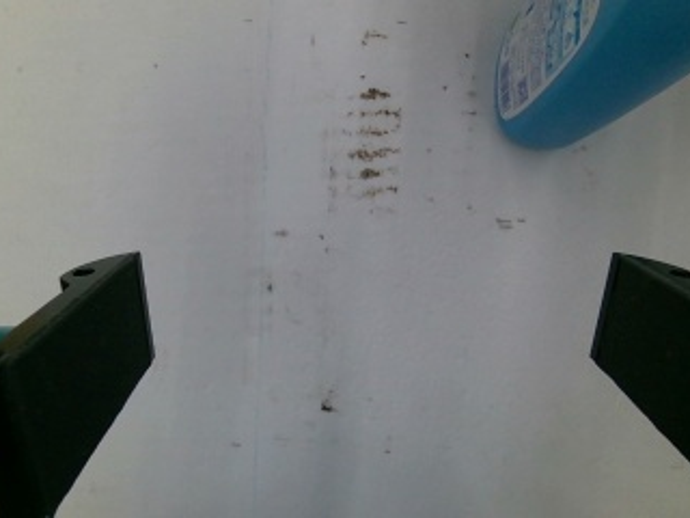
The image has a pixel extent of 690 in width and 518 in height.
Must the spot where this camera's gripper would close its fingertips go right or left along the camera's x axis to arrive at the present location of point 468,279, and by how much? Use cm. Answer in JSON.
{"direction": "right", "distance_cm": 6.4}

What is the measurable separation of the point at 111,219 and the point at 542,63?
0.240 metres

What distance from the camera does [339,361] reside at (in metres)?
0.268

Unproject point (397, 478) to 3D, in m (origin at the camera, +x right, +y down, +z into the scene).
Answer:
(0.030, 0.125, 0.267)

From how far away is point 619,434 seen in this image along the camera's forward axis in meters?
0.264

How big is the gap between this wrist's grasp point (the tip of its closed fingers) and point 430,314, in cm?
16.0

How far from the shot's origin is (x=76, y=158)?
271mm

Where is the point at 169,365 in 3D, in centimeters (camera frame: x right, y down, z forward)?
(-10.3, 6.2, 27.0)

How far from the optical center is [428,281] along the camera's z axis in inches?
10.48

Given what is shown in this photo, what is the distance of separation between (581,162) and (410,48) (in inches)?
4.53

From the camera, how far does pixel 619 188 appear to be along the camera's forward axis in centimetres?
26.4

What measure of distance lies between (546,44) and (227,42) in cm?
17.3

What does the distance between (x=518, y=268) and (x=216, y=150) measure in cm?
18.5

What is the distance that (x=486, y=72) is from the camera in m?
0.266

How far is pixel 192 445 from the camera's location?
270 millimetres

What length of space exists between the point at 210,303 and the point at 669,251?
0.852 feet

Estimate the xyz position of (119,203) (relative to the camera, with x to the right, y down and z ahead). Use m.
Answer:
(-0.133, -0.032, 0.271)

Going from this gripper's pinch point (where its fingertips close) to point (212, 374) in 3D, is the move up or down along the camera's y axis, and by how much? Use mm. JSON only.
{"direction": "down", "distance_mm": 60}

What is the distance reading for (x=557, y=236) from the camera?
10.41 inches

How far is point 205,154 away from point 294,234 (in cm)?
7.0

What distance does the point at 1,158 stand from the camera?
0.273 meters

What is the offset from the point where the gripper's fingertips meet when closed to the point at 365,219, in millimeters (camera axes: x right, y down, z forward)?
(6, -30, 153)
